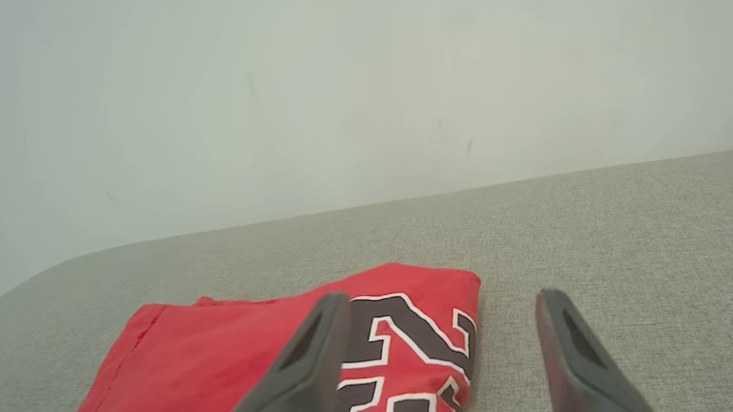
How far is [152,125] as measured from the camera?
766mm

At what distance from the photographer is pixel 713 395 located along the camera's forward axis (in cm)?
16.1

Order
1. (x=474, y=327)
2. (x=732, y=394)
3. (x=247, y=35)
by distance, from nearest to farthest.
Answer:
(x=732, y=394)
(x=474, y=327)
(x=247, y=35)

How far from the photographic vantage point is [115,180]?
2.699ft

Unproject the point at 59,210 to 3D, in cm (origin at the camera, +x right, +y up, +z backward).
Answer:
(-49.6, -1.4, -88.0)

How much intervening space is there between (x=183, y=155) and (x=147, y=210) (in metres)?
0.126

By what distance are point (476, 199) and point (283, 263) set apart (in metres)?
0.173

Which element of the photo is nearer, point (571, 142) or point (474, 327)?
point (474, 327)

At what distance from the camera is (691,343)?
18.7 cm

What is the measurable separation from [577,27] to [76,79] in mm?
679

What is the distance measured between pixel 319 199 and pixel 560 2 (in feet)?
1.328

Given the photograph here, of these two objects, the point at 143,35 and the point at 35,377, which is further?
the point at 143,35

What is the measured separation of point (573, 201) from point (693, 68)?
0.308 metres

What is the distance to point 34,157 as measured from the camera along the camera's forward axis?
85.2 cm

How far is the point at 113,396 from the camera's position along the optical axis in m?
0.240

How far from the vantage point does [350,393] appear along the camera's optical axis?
189 mm

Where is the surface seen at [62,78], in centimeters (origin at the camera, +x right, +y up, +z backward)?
(-42.0, 17.3, -78.3)

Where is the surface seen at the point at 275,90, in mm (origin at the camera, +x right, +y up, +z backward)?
(-114, 148, -689)

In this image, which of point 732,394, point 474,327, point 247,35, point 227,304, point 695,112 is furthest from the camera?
point 247,35

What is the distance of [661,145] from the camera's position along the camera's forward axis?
21.81 inches

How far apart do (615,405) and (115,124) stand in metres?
0.831

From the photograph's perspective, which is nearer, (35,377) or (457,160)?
(35,377)

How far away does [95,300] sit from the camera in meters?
0.431
